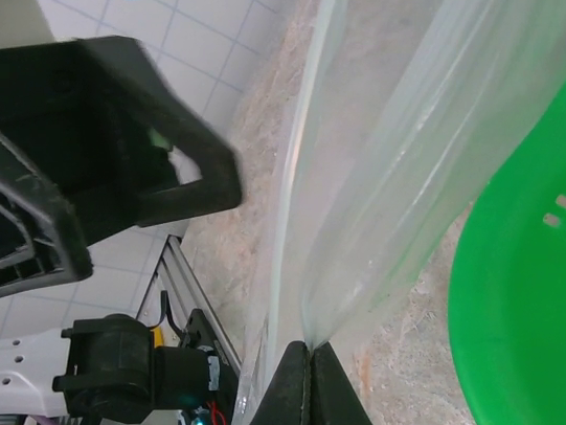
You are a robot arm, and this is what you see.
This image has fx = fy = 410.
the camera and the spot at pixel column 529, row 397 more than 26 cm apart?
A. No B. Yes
A

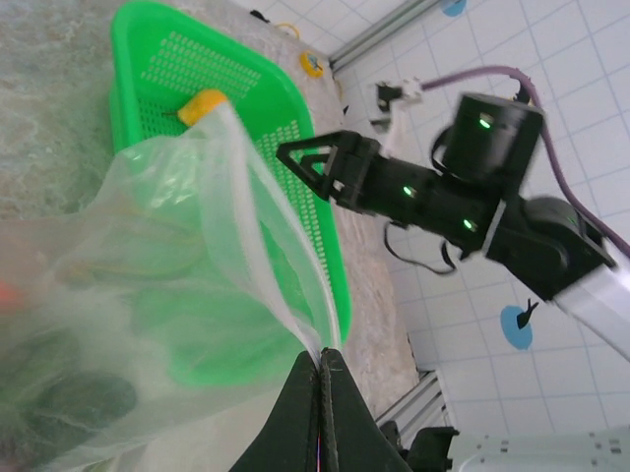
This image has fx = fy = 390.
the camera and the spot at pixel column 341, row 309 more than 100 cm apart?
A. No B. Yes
A

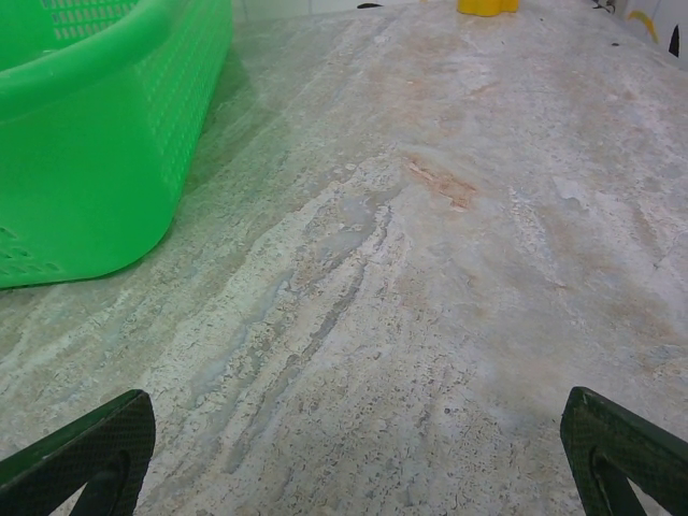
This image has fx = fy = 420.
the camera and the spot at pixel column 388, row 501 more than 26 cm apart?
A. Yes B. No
B

